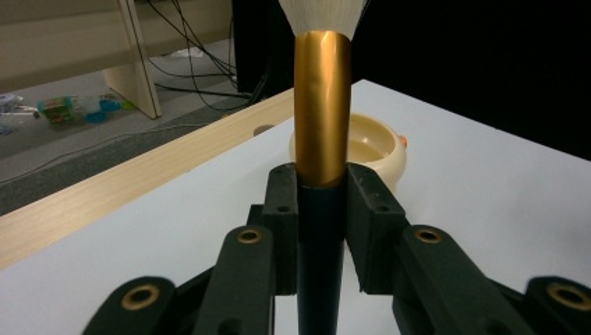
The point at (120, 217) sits 0.311 m from the camera.
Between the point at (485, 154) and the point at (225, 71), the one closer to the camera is the point at (485, 154).
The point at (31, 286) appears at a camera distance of 0.248 m.
